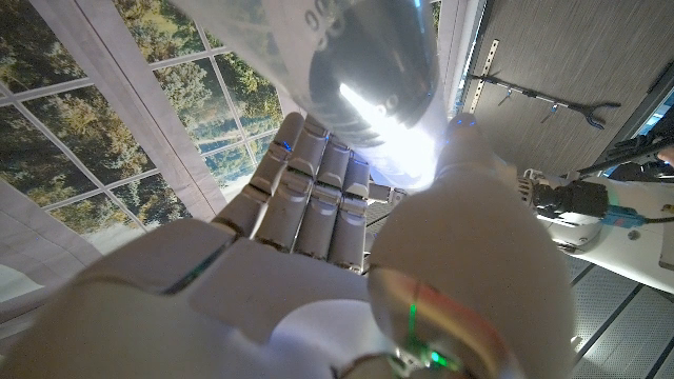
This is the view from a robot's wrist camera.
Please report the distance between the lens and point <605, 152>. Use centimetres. 129.9 centimetres.
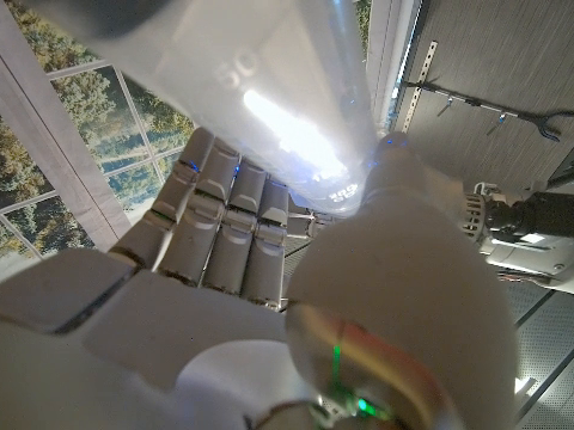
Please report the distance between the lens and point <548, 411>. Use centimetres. 131.1 centimetres.
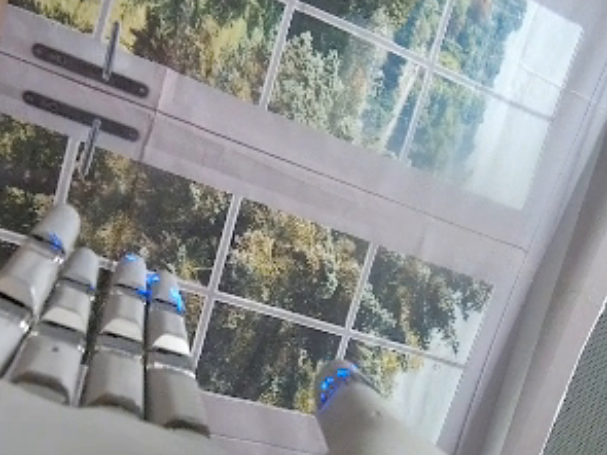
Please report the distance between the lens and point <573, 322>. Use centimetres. 75.3 centimetres.
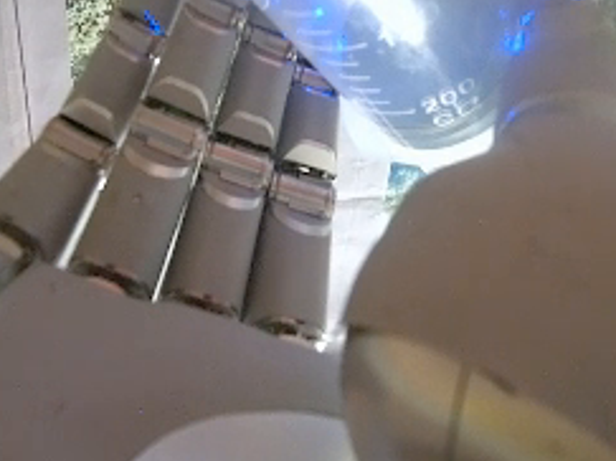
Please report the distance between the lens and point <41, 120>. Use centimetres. 56.5 centimetres.
